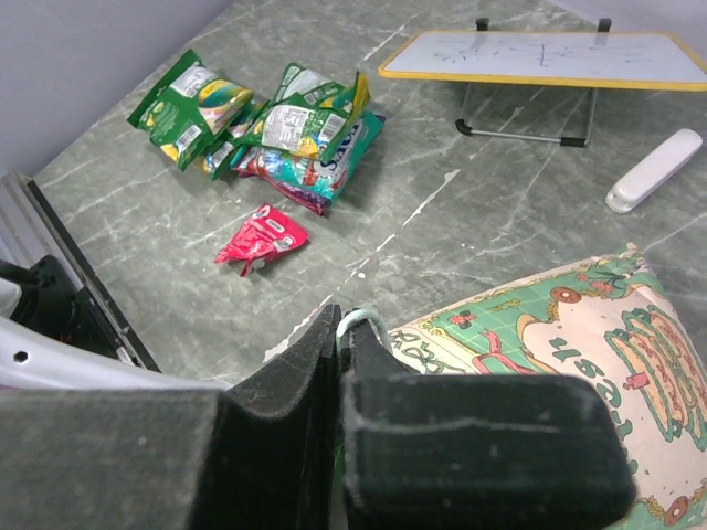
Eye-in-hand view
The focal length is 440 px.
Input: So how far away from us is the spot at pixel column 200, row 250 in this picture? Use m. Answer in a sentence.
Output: In this image, the depth of the spot at pixel column 200, row 250 is roughly 0.570 m.
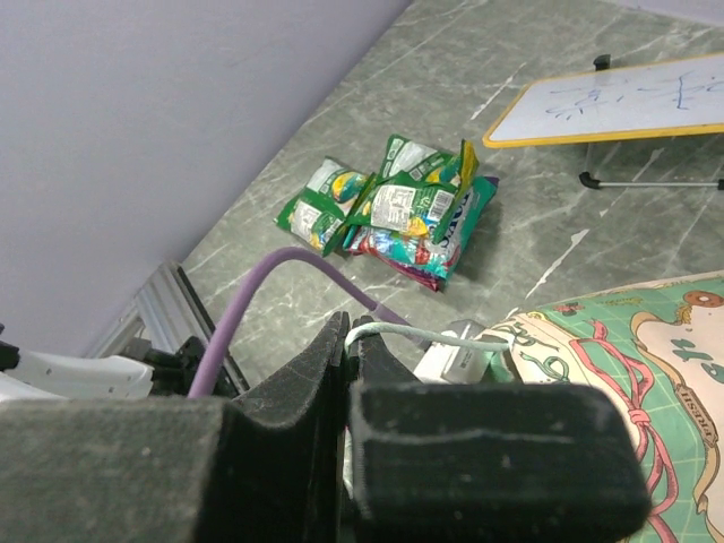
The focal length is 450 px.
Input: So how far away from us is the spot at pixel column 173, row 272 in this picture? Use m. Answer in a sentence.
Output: In this image, the depth of the spot at pixel column 173, row 272 is roughly 0.804 m.
